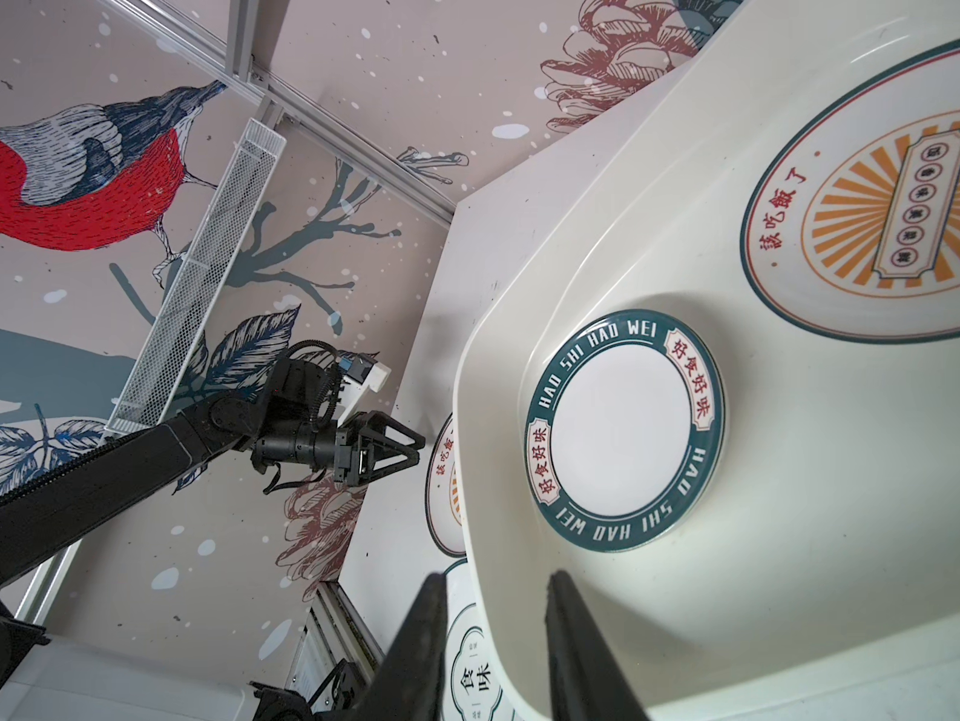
in this photo, which way does the green-lettered plate at (625, 431) have to slide to end up at the sunburst plate at (936, 206): right or left?
right
The sunburst plate at (936, 206) won't move. To reach it, does the green-lettered plate at (625, 431) go up or down in the image?
up
